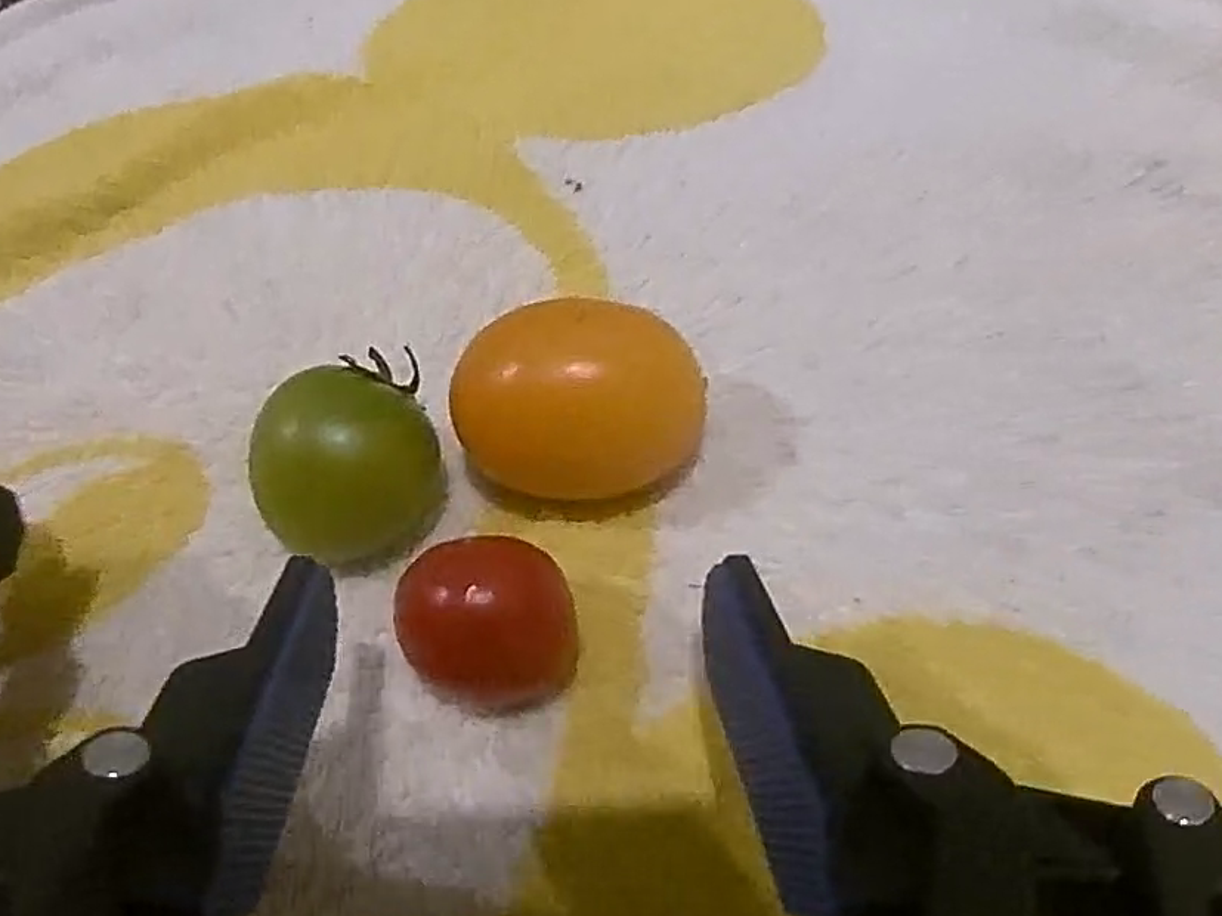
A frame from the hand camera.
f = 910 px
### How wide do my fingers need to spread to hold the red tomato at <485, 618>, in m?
0.027 m

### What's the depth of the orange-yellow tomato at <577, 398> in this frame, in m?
0.147 m

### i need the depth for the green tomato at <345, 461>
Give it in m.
0.150 m

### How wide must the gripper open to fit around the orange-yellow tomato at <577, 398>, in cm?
4.4 cm

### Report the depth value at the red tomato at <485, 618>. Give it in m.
0.126 m

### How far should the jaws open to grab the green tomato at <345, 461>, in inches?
1.4 in

